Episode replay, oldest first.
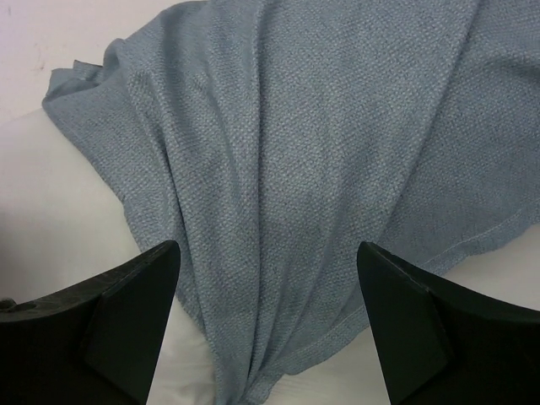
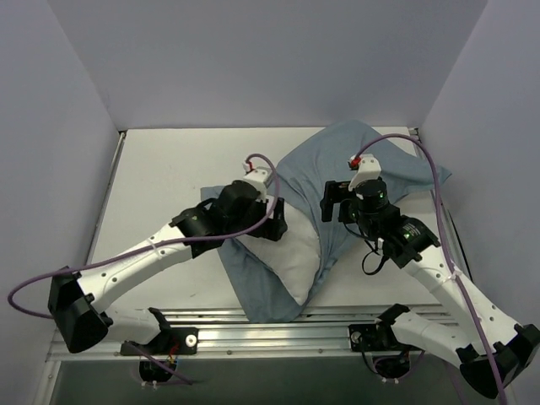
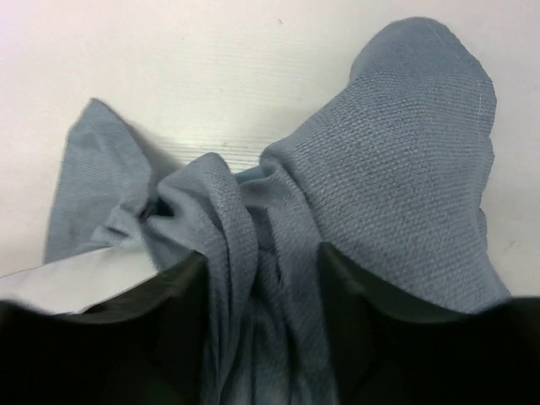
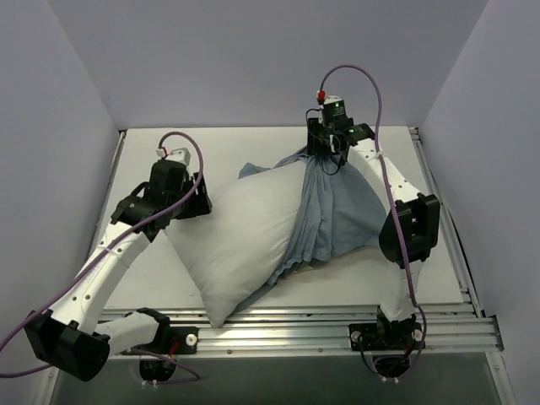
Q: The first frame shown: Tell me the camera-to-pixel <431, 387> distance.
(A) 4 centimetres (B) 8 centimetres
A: B
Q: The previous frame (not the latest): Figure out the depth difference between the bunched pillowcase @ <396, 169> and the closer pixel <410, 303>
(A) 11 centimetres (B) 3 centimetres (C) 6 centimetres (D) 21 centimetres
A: A
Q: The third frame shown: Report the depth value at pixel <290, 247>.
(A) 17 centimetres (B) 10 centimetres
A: A
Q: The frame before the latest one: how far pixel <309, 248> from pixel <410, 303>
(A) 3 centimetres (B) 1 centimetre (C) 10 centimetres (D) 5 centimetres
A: C
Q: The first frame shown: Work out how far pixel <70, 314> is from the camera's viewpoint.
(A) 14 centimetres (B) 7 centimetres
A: B
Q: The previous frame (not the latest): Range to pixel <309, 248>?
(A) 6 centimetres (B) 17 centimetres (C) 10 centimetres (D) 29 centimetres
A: B
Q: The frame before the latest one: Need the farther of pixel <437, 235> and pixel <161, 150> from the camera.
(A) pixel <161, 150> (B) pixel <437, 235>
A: A
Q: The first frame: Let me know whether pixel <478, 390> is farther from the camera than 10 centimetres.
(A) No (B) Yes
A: A
